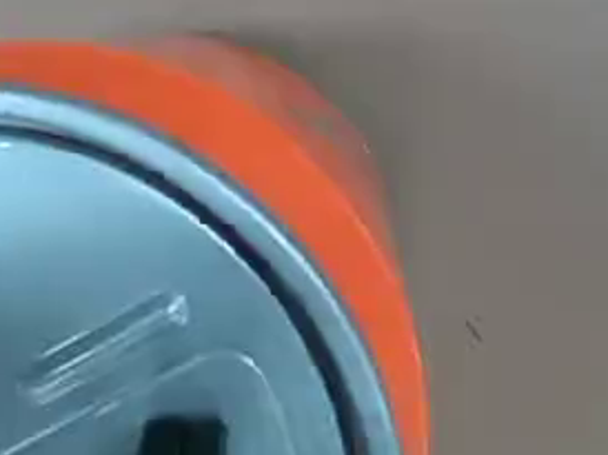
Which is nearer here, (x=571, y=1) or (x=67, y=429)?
(x=67, y=429)

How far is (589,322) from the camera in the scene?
1.130 feet

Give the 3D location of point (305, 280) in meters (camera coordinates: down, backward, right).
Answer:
(0.009, -0.143, 0.000)

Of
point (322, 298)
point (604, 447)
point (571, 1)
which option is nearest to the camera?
point (322, 298)

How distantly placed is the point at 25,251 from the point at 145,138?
3.0cm

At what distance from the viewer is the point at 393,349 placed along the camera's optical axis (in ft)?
0.54

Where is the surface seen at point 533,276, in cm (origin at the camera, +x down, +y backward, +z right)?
(1.8, -34.2, 8.8)

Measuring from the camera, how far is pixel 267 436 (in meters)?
0.15

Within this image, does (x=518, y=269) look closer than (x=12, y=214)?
No

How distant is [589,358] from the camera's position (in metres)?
0.35

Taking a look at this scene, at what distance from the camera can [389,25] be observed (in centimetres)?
32.8

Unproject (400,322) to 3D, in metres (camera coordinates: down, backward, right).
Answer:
(0.018, -0.170, 0.018)

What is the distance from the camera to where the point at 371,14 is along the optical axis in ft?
1.07

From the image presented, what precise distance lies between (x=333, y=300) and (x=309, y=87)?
194 millimetres

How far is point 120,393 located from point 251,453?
0.03 meters

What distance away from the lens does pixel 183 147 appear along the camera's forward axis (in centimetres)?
13.9

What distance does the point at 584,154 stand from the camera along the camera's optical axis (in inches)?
13.06

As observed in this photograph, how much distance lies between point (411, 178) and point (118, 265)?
8.16 inches

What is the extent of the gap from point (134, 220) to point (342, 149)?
0.13 meters

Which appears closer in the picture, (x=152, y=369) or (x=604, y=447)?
(x=152, y=369)

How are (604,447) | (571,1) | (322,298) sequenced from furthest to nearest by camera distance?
1. (604,447)
2. (571,1)
3. (322,298)

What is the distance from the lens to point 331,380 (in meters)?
0.15

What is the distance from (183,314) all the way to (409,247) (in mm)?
206
